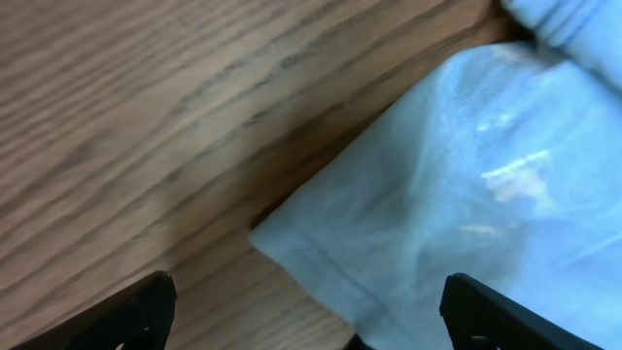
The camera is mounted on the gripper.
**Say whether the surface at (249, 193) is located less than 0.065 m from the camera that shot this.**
nope

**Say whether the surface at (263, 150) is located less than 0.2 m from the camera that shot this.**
yep

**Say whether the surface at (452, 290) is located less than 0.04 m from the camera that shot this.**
nope

